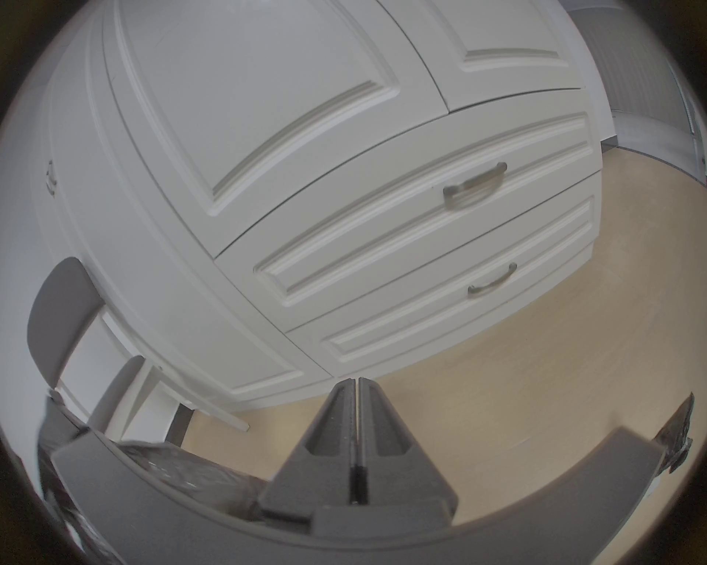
[INFO] line length the point at x=302, y=366 to the point at x=264, y=404 (cm): 29.9
[INFO] depth at the point at x=377, y=308 (cm): 32.8
[INFO] the point at x=302, y=366 camera depth (cm): 41.0
[INFO] the point at x=310, y=253 depth (cm): 26.7
